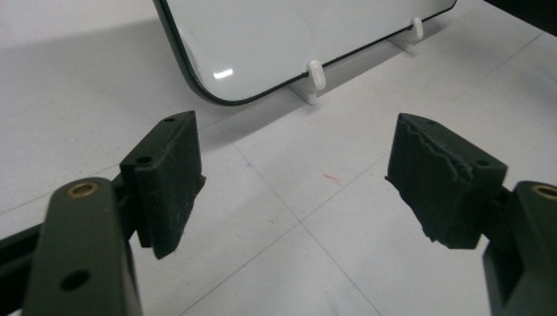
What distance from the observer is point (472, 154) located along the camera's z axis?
7.9 centimetres

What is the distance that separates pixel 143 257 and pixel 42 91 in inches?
5.54

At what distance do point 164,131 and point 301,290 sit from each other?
107mm

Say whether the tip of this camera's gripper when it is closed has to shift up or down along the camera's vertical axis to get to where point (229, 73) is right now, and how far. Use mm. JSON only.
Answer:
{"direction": "up", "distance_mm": 48}

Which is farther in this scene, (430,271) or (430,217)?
(430,271)

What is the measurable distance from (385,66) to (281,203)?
0.689 ft

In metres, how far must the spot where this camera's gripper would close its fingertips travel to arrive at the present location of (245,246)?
0.076

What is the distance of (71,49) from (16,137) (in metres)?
0.091

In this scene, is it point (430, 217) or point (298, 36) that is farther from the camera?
point (298, 36)

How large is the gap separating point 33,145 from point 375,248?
0.695ft

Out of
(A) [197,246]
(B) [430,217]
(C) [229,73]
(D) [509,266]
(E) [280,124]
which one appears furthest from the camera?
(E) [280,124]

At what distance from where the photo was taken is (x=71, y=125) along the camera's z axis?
0.590ft

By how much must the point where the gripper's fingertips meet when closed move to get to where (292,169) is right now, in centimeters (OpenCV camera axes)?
(0.5, 1.2, 8.8)

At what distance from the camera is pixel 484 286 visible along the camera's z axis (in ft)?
0.561

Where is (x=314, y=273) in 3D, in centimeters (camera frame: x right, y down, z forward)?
(2.0, 6.3, 15.5)

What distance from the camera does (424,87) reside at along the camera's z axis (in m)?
0.295

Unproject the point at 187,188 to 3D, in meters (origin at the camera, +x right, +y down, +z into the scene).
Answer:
(-0.031, 0.011, 0.098)

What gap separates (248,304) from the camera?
13.9cm

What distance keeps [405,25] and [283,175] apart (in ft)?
0.744

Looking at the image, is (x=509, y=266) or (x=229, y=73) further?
(x=229, y=73)

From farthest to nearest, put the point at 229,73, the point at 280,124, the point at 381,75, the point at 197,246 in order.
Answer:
the point at 381,75, the point at 280,124, the point at 229,73, the point at 197,246

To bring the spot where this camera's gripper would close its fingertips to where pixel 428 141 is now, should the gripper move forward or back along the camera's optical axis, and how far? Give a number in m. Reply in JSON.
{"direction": "back", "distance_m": 0.020}

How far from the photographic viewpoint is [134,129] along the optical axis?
0.617 feet

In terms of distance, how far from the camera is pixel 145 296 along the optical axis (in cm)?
13.2

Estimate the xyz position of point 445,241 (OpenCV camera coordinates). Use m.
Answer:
(0.049, 0.024, 0.083)

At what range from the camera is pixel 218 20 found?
0.167 m

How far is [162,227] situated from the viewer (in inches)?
3.15
